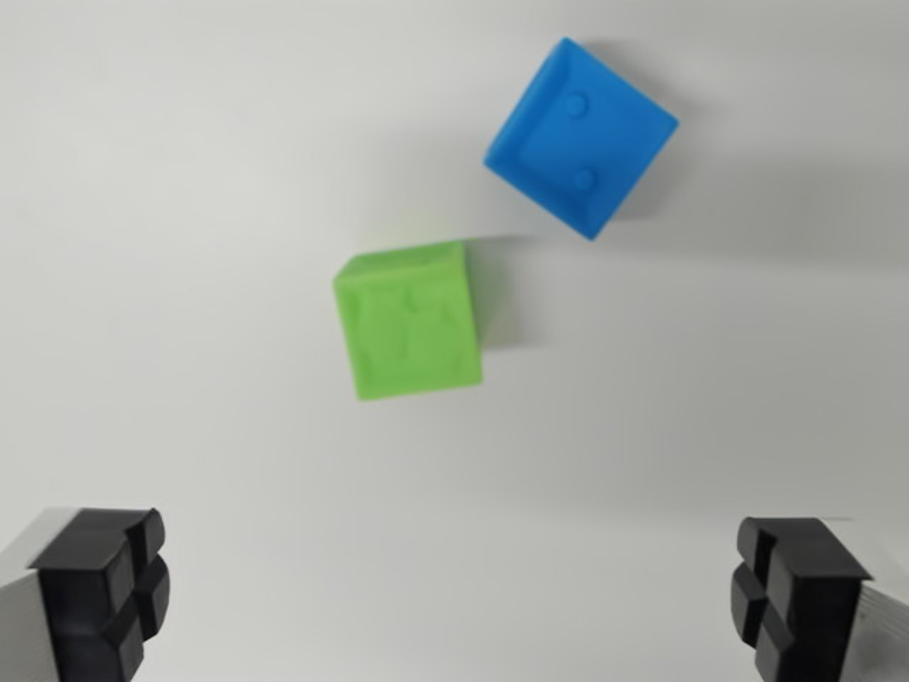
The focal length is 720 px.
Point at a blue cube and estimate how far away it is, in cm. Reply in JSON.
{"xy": [583, 135], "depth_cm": 27.7}
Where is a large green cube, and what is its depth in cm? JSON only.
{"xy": [405, 309], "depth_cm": 29.5}
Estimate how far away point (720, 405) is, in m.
0.36
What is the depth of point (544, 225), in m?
0.34
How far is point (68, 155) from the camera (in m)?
0.33
